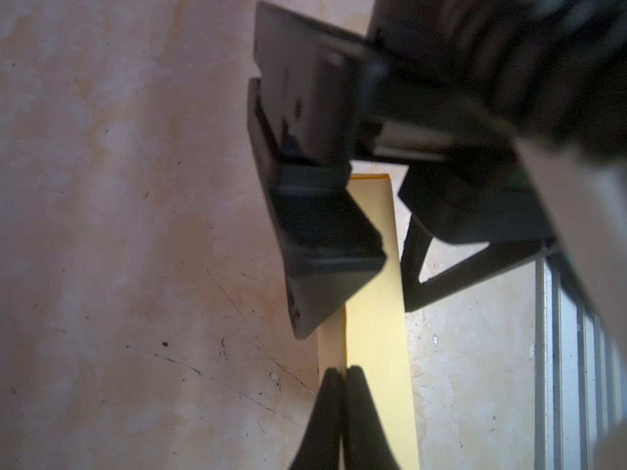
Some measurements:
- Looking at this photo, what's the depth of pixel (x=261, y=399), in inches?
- Approx. 8.5 in.
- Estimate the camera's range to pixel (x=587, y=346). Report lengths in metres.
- Approx. 0.239 m.
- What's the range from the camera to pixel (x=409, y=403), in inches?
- Approx. 4.7 in.
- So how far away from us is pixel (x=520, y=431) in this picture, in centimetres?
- Approx. 22.6 cm.
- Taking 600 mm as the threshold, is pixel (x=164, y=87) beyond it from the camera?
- No.
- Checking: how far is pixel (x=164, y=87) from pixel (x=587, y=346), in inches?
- Approx. 18.1 in.
